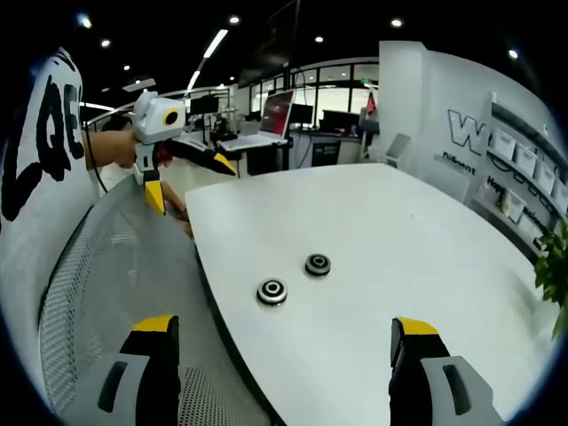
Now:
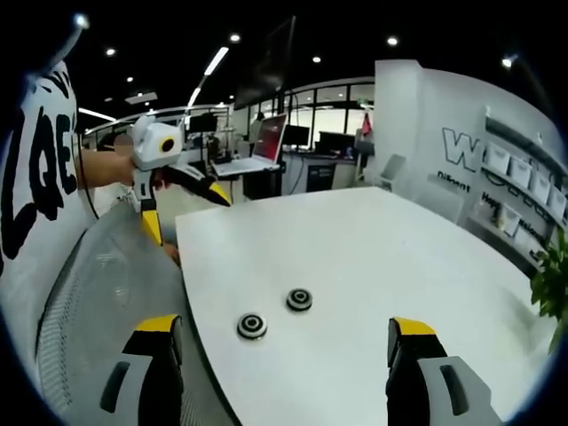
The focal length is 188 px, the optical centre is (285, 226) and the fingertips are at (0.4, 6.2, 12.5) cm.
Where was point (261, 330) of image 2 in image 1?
[282, 295]
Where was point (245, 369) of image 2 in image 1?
[266, 337]
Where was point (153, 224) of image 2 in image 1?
[157, 194]
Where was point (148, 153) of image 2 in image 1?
[151, 126]
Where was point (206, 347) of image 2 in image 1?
[224, 315]
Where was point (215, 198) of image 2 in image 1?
[220, 168]
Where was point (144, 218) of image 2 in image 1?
[147, 189]
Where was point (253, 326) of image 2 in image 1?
[274, 291]
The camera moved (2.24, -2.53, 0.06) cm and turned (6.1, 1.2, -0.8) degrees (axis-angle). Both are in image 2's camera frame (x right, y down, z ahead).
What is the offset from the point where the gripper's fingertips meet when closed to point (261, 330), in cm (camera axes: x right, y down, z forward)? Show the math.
In image 1: (282, 295)
Lens distortion: too large to triangulate
Depth by eye ~ 23.4 cm
Right of the camera ~ -3.4 cm
Down from the camera ~ 14.6 cm
From the fingertips = (right, down, depth) - fingertips = (-3.4, 14.6, 23.4) - (0.4, 6.2, 12.5) = (-3.8, 8.4, 10.9) cm
Between the fingers? no
